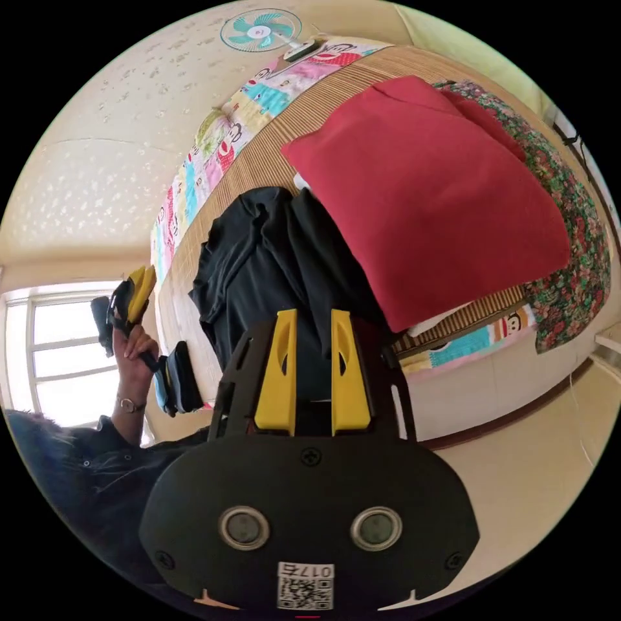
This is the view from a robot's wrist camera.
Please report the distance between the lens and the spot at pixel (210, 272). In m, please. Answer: 0.674 meters
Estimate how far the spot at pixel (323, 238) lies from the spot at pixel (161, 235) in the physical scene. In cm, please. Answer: 169.9 centimeters
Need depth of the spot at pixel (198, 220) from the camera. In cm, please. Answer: 76.3 centimeters
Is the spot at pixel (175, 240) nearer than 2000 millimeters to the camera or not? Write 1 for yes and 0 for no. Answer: 1
